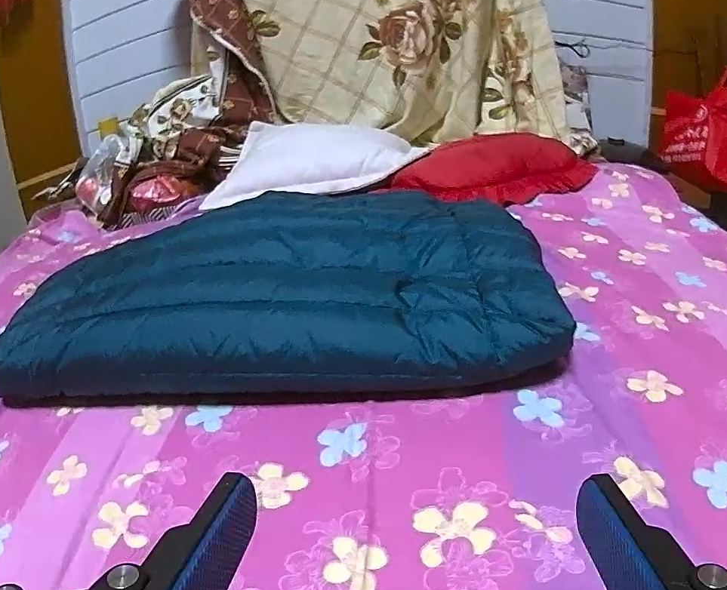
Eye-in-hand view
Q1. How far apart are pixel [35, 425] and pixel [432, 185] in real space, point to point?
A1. About 64.1 cm.

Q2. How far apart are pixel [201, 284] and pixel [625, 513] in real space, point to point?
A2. About 34.6 cm.

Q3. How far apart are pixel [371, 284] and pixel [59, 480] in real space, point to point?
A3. About 29.8 cm.

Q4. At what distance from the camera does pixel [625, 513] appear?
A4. About 8.2 cm from the camera.

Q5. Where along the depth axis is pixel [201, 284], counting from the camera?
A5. Around 36.5 cm.

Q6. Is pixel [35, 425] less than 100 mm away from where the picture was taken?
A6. No

